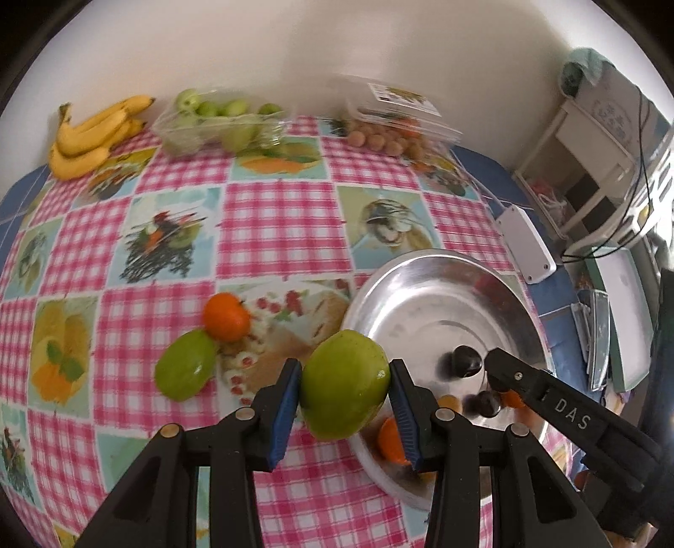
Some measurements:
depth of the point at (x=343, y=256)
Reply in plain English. That's 24.0 cm.
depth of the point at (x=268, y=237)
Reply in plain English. That's 23.1 cm.
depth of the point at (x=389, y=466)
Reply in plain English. That's 15.3 cm.
